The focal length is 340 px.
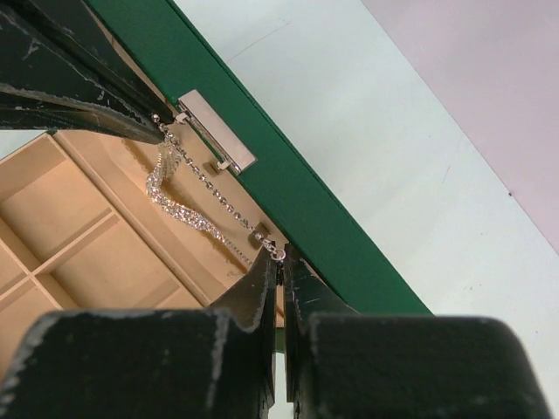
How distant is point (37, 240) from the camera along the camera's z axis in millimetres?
288

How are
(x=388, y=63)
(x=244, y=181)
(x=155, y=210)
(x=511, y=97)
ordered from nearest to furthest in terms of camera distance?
(x=244, y=181), (x=155, y=210), (x=511, y=97), (x=388, y=63)

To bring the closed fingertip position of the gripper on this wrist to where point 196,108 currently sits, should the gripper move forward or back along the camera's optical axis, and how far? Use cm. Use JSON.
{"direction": "back", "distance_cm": 3.2}

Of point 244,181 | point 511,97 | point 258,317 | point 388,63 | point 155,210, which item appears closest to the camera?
point 258,317

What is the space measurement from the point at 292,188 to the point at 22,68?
0.279 ft

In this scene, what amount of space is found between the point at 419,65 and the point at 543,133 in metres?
0.154

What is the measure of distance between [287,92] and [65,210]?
246mm

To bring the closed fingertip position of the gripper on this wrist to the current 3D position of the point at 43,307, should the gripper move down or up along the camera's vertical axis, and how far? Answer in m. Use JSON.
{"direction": "down", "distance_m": 0.064}

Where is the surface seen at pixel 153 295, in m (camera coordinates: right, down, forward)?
(-0.117, 0.075, 0.306)

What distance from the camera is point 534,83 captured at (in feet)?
1.083

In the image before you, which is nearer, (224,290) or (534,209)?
(224,290)

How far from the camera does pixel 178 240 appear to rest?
0.265 meters

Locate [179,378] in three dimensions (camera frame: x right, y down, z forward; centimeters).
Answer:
(-0.9, 1.5, 3.1)

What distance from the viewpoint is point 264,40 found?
37.2cm

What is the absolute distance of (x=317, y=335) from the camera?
0.034 m

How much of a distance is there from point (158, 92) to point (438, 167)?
0.364 metres

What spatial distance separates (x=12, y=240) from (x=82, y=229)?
5.0 cm

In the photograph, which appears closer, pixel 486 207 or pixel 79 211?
pixel 79 211

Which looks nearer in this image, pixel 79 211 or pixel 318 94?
pixel 79 211

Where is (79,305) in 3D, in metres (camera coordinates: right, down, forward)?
(-0.176, 0.080, 0.291)

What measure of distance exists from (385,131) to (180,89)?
32.1 centimetres

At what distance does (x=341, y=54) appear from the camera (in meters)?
0.393

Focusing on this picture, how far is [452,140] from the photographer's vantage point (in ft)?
1.370

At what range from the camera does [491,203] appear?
0.422 m

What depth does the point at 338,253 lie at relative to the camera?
13.1 centimetres

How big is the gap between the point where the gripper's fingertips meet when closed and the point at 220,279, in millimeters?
131

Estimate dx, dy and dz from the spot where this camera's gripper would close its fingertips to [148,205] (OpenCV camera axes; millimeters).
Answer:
(-103, -22, 115)
